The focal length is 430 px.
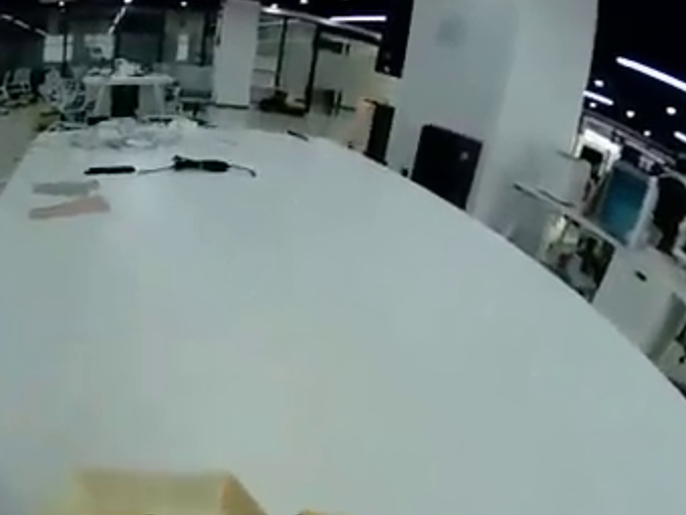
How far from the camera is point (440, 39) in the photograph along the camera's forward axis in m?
2.842

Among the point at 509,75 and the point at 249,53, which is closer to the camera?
the point at 509,75

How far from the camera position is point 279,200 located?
90.3cm

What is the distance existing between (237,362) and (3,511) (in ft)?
0.878

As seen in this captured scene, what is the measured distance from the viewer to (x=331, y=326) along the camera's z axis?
1.700 feet

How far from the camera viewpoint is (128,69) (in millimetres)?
4858

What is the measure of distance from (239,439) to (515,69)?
2833 mm

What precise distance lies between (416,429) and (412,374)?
0.087 metres

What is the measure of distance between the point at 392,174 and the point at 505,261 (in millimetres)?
615

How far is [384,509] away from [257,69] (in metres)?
6.356

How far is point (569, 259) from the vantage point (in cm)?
324.5

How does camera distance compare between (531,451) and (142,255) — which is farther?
(142,255)

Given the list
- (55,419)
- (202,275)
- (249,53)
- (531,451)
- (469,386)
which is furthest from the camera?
(249,53)

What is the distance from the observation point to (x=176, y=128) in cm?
134.3

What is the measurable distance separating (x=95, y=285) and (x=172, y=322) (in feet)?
0.420

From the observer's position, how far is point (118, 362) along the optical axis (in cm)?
36.2

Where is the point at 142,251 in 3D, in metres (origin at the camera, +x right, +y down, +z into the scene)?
(-0.290, -0.015, 0.574)

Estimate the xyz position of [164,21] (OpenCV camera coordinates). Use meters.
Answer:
(-2.376, -3.743, 5.382)

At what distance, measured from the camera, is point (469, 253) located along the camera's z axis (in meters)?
0.915

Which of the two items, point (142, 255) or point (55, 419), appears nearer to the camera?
point (55, 419)

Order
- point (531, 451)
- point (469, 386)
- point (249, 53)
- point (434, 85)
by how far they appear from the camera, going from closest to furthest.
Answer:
point (531, 451), point (469, 386), point (434, 85), point (249, 53)

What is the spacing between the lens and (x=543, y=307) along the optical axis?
2.538ft

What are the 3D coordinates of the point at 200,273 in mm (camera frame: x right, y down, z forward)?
(-191, 20, 552)
